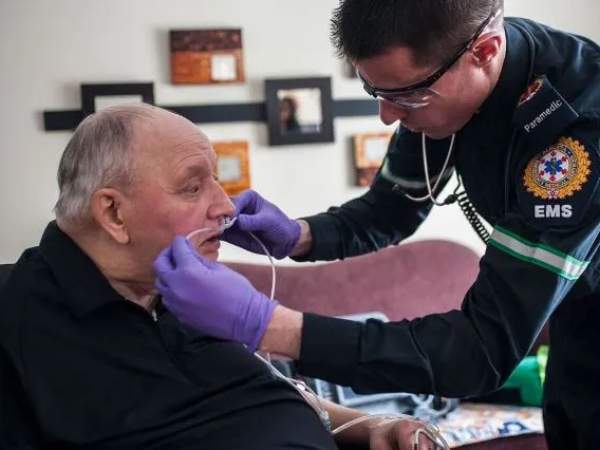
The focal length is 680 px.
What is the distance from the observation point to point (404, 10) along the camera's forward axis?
1.22 meters

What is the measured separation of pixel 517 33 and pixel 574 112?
27 cm

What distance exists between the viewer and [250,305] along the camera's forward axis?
1188 mm

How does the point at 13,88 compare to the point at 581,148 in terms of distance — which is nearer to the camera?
the point at 581,148

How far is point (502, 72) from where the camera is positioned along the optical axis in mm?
1375

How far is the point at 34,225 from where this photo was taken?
2.71 m

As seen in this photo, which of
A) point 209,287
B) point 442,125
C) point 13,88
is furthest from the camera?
point 13,88

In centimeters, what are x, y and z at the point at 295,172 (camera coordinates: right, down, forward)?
(-2, -23, 294)

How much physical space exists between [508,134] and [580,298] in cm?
38

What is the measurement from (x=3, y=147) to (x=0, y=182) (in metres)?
0.14

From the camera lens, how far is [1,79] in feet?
8.78

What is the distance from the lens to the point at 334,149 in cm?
299

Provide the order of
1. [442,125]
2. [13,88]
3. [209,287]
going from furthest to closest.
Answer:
[13,88], [442,125], [209,287]

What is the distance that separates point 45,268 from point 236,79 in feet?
5.49

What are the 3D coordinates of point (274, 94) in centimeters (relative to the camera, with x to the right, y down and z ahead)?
(-11, -55, 286)

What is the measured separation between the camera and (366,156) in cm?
300

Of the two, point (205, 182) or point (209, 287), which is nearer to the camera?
point (209, 287)

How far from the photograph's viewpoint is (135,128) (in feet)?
4.52

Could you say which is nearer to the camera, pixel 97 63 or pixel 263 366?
pixel 263 366

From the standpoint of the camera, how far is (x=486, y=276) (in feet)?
4.15

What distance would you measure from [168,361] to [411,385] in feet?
1.56

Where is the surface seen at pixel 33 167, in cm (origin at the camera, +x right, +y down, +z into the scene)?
(-105, -23, 271)

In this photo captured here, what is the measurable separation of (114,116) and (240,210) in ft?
1.47
